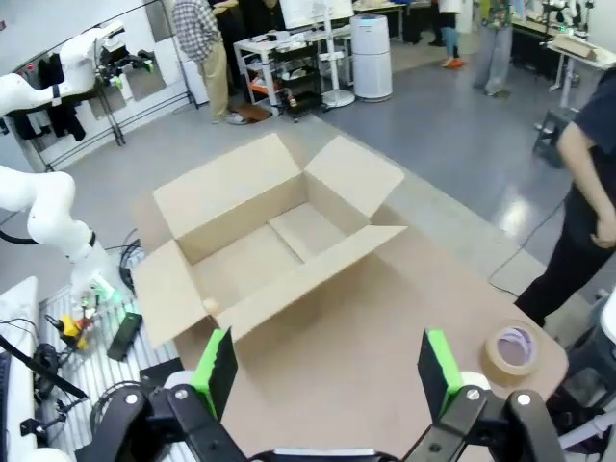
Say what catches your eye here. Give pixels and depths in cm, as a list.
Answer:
- carton (255, 242): 82.2 cm
- tape (510, 353): 52.6 cm

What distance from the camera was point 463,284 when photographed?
65.4 centimetres

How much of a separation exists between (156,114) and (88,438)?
4.040 meters

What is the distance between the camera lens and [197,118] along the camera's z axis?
3.576 m

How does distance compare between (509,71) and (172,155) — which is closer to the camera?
(172,155)

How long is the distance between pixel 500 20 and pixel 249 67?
103.96 inches

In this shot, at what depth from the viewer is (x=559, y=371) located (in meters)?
0.479

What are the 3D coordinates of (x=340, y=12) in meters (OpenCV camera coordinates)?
(0.301, -2.163, 2.799)

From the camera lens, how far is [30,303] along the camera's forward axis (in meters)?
0.897

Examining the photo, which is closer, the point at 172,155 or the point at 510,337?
the point at 510,337

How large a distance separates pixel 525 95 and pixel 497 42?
2.401 ft

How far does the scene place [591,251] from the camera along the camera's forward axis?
0.762 meters

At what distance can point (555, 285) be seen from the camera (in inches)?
39.01

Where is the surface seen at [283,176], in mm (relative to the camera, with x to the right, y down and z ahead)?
(-61, -150, 820)

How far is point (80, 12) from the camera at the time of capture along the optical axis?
2.507 m

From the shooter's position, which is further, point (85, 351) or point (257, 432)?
point (85, 351)

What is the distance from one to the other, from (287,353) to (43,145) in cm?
419.2

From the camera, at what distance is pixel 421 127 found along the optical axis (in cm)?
278.7
